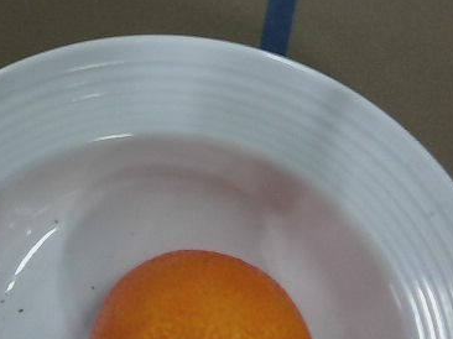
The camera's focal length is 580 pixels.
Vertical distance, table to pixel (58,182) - 25 mm
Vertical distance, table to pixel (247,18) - 0 mm
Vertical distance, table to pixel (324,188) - 31 mm
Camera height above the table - 211 mm
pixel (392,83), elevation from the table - 0 mm
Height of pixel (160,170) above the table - 20 mm
